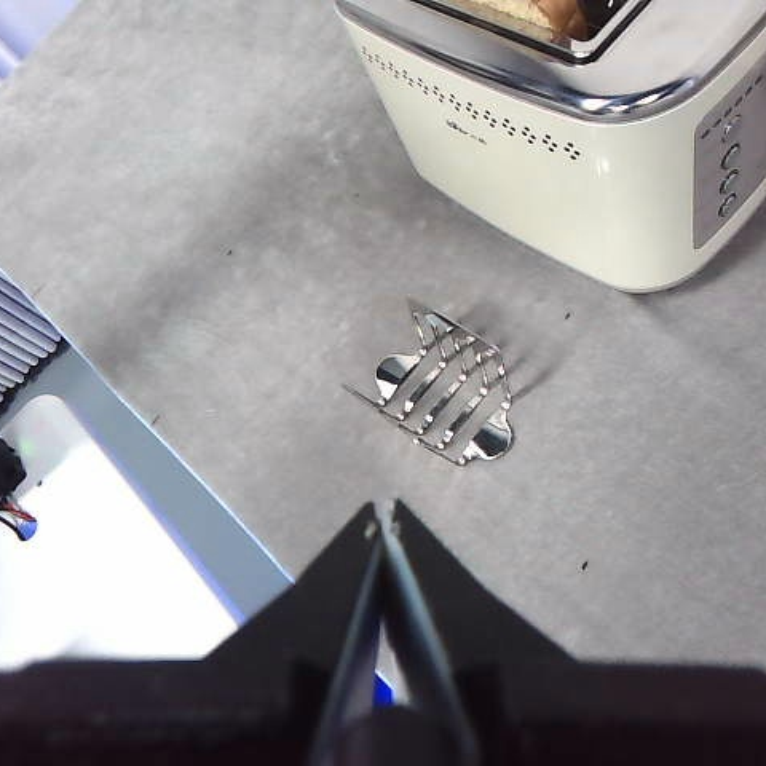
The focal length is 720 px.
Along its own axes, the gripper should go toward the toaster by 10.9 cm to the right and 5.4 cm up.
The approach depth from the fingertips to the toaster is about 24.5 cm.
